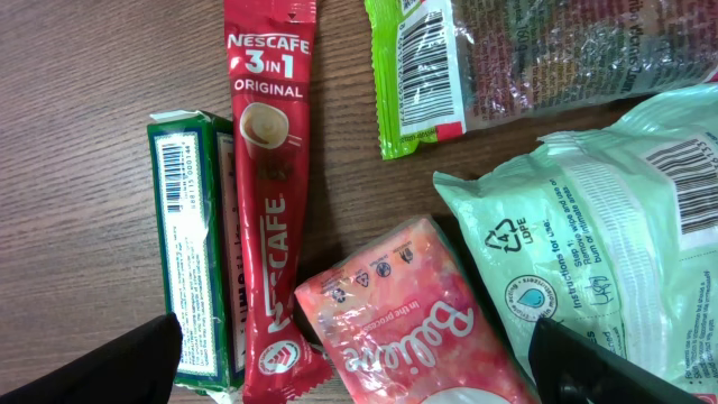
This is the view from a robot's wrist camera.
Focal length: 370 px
Query: Given the spot at pixel [493, 52] and the spot at pixel [55, 271], return the one farther from the camera. Answer in a sentence.
Result: When the spot at pixel [493, 52] and the spot at pixel [55, 271] are compared by camera distance, the farther is the spot at pixel [55, 271].
Query: Given the spot at pixel [567, 379] and the spot at pixel [252, 258], return the one farther from the camera. Answer in a sentence.
Result: When the spot at pixel [567, 379] and the spot at pixel [252, 258] are compared by camera distance, the farther is the spot at pixel [252, 258].
Query: Given the spot at pixel [611, 103] and the spot at pixel [654, 347], return the one farther from the camera. Answer in a sentence.
Result: When the spot at pixel [611, 103] and the spot at pixel [654, 347] are compared by camera distance, the farther is the spot at pixel [611, 103].
Query: Depth of the spot at pixel [60, 166] from the viewer, in metres? Answer in a sentence.
Result: The distance between the lens and the spot at pixel [60, 166] is 0.178 m.
